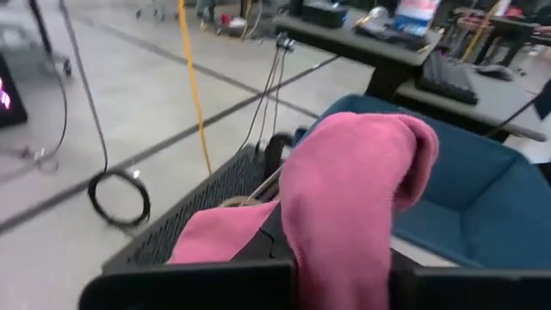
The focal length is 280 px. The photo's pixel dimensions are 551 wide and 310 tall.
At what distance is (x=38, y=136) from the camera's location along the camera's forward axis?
169.3 cm

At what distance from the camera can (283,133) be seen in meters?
0.506

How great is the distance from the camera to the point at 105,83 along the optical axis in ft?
7.723

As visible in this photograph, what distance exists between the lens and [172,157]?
174.1 cm

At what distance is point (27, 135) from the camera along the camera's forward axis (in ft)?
5.530

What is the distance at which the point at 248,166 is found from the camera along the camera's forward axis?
920 millimetres

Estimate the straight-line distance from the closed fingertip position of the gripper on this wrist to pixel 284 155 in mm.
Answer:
406

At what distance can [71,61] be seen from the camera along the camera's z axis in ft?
8.387

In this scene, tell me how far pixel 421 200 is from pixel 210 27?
4347mm

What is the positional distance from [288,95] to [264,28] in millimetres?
2041

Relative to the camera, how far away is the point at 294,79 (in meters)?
3.069

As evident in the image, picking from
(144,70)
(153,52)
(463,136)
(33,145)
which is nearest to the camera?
(463,136)

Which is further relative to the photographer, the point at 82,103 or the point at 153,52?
the point at 153,52

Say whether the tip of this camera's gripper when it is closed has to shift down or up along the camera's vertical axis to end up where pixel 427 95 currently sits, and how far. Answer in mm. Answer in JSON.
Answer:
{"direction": "up", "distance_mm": 185}

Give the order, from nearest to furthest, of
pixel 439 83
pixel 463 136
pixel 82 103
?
pixel 463 136
pixel 439 83
pixel 82 103

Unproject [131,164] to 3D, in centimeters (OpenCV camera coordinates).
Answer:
(-86.2, 3.6, 163.2)

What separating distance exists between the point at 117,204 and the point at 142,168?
307 millimetres

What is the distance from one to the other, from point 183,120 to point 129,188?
30.26 inches

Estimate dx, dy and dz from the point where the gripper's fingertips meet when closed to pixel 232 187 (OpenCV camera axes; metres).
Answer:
(-0.147, 0.069, 0.725)

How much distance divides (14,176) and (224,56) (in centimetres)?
244.3

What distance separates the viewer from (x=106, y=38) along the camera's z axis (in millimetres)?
3191

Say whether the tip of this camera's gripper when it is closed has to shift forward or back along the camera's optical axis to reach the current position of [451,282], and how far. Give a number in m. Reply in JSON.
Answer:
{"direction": "back", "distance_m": 0.074}

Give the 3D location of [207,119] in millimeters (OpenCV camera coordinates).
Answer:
(-549, -299, 2163)

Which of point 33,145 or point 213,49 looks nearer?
point 33,145

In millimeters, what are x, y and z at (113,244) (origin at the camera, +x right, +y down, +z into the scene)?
(-724, 379, 1216)

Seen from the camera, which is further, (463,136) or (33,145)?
(33,145)

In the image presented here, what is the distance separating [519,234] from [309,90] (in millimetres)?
2660
